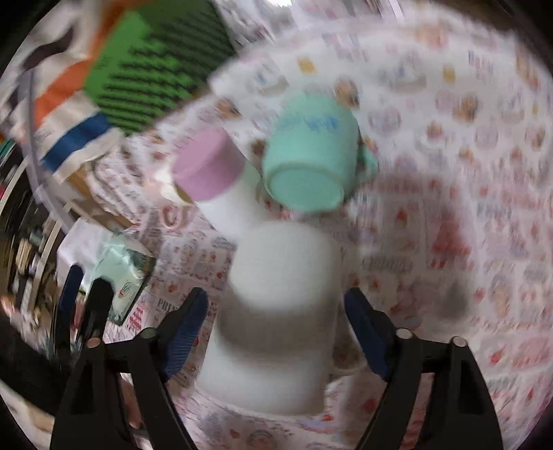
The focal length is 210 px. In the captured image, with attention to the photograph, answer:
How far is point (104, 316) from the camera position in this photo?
0.311 ft

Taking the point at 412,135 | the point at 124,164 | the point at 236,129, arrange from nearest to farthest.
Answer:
the point at 412,135 → the point at 236,129 → the point at 124,164

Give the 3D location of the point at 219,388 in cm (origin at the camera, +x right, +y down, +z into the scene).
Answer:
(-2.8, 7.8, 8.3)

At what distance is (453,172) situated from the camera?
168 mm

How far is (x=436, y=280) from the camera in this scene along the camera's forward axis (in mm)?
133

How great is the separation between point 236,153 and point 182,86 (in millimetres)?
107

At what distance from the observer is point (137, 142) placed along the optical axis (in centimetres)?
27.7

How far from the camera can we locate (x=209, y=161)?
15.3cm

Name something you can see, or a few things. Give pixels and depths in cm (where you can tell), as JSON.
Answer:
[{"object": "pink band", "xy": [214, 172]}, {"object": "plain white cup", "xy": [276, 311], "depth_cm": 9.5}, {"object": "printed tablecloth", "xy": [484, 242]}, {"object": "mint green cup", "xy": [311, 155], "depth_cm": 15.1}]

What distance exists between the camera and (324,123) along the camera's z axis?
0.156m

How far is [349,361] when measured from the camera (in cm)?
13.3

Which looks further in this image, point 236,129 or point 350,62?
point 236,129

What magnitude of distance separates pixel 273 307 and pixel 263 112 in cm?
20.6

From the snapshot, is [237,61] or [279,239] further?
[237,61]

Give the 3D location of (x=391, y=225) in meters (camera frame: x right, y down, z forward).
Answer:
(0.105, -0.007, 0.175)

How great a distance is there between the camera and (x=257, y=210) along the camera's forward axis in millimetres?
204

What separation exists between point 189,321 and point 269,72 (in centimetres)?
21.1

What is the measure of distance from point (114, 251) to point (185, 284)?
0.460ft
